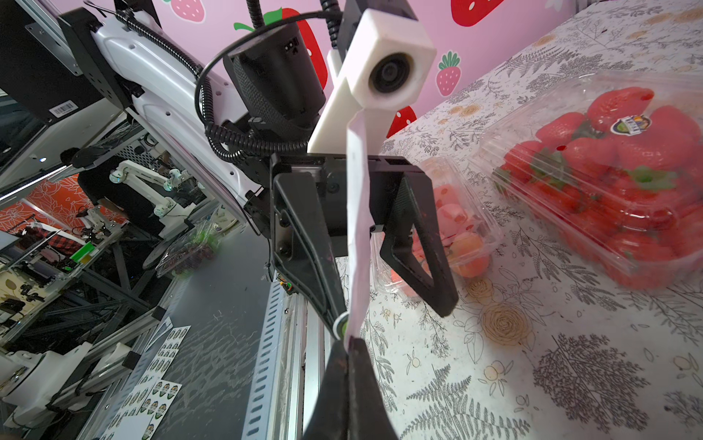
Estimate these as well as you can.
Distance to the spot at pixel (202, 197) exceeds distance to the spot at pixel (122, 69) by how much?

99.7cm

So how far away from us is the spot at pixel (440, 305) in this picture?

14.1cm

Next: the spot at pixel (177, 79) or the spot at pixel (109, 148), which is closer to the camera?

the spot at pixel (177, 79)

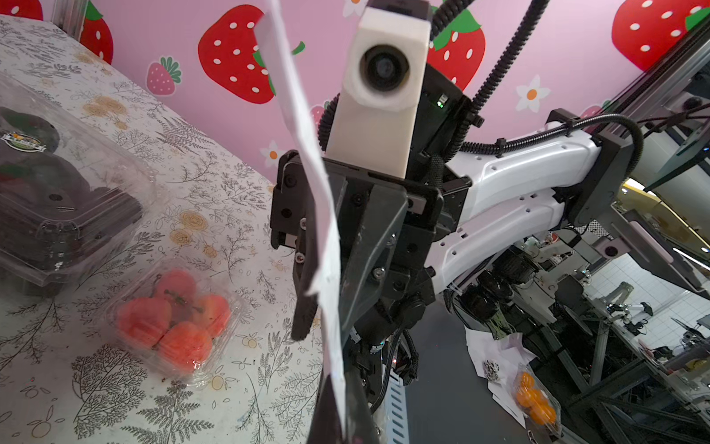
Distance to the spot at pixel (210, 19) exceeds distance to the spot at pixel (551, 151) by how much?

23.1cm

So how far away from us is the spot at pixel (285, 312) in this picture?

39.5cm

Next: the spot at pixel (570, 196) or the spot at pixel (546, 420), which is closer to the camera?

the spot at pixel (570, 196)

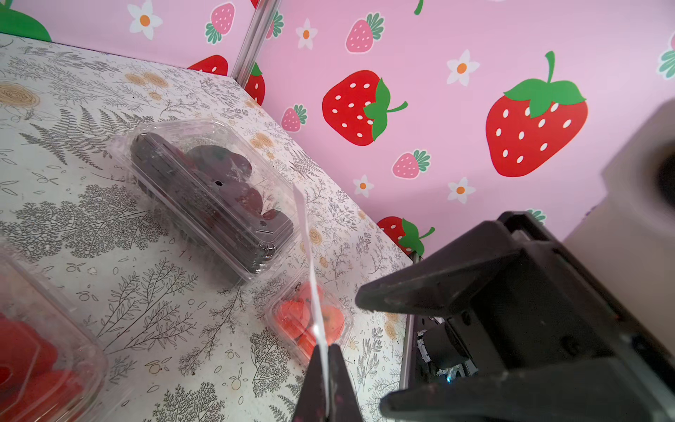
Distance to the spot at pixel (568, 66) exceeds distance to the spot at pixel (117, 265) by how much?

21.6cm

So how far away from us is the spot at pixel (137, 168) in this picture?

23.7cm

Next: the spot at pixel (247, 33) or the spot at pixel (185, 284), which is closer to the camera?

the spot at pixel (185, 284)

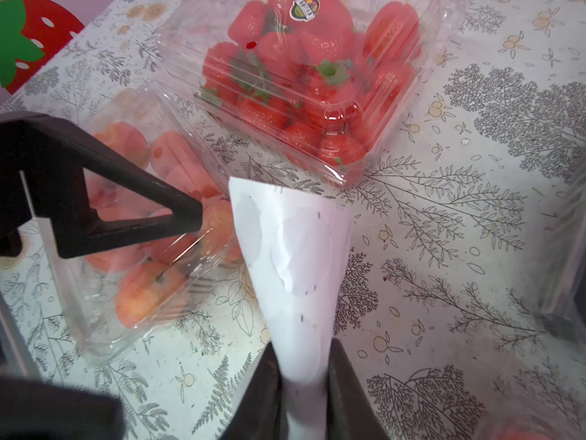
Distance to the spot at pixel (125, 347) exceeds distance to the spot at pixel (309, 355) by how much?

13.7cm

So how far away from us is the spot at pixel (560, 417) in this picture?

13.5cm

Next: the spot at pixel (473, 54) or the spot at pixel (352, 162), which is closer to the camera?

the spot at pixel (352, 162)

